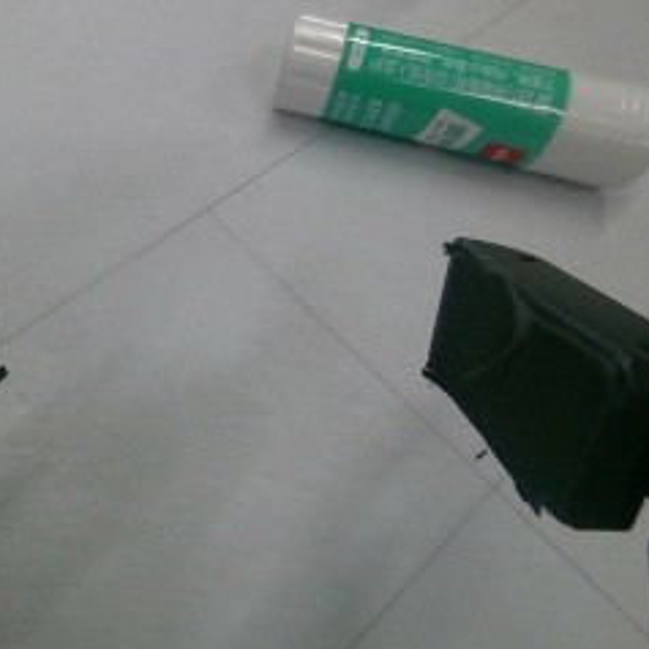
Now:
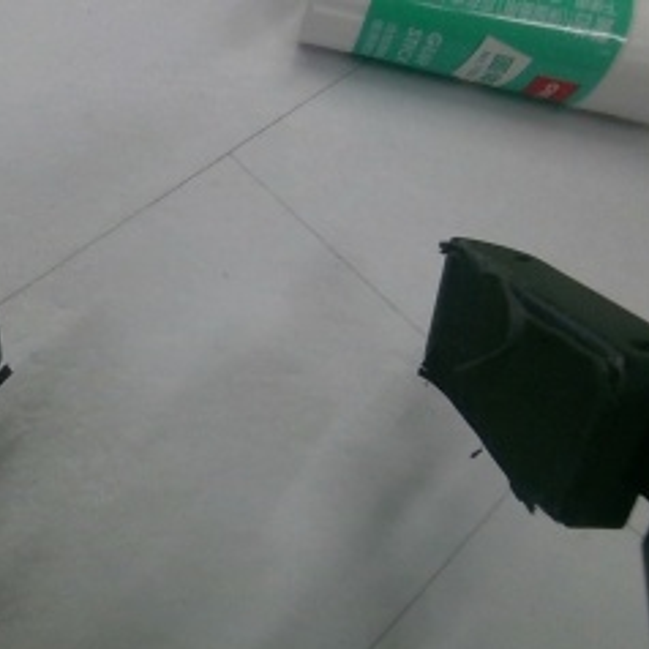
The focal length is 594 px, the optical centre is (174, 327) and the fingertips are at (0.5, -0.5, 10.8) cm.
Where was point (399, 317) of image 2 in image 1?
[360, 363]
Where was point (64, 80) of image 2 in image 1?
[57, 141]
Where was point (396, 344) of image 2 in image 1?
[356, 389]
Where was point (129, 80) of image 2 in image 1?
[117, 141]
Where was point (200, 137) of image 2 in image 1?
[181, 195]
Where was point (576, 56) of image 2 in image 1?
[522, 126]
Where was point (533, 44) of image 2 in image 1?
[483, 115]
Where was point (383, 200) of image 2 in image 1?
[349, 254]
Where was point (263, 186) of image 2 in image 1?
[238, 241]
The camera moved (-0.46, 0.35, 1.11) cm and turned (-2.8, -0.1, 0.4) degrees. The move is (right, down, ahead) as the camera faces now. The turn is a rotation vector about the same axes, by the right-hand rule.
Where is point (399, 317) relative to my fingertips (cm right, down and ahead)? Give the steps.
In image 1: (360, 363)
Lens distortion: small
With the camera's turn undone = (360, 363) rotated by (2.8, 0.1, -0.4) degrees = (361, 333)
Disparity in x = 361 - 399 = -38 px
Pixels from centre = 361 - 174 = 187 px
Depth = (focal length * move right - pixels from centre * move ahead) / disparity = (594 * (-0.46) - 187 * 1.11) / (-38) = (-273.24 - 207.57) / (-38) = -480.81 / (-38) = 12.7 cm
Right of the camera = (x - centre x) * depth / focal length = (399 - 174) * 12.7 / 594 = 4.8 cm
Down from the camera = (y - centre y) * depth / focal length = (317 - 327) * 12.7 / 594 = -0.2 cm
From the fingertips = (right, down, depth) - fingertips = (4.8, -0.2, 12.7) - (0.5, -0.5, 10.8) = (4.3, 0.3, 1.9) cm
Between the fingers? no
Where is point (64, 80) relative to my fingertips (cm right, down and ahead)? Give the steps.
In image 1: (57, 141)
Lens distortion: small
With the camera's turn undone = (57, 141) rotated by (2.8, 0.1, -0.4) degrees = (55, 110)
Disparity in y = 110 - 80 = 30 px
Pixels from centre = 110 - 327 = -217 px
Depth = (focal length * move down - pixels from centre * move ahead) / disparity = (594 * 0.35 - (-217) * 1.11) / 30 = (207.9 - (-240.87)) / 30 = 448.77 / 30 = 15.0 cm
Right of the camera = (x - centre x) * depth / focal length = (64 - 174) * 15.0 / 594 = -2.8 cm
Down from the camera = (y - centre y) * depth / focal length = (80 - 327) * 15.0 / 594 = -6.2 cm
From the fingertips = (right, down, depth) - fingertips = (-2.8, -6.2, 15.0) - (0.5, -0.5, 10.8) = (-3.3, -5.7, 4.2) cm
Between the fingers? no
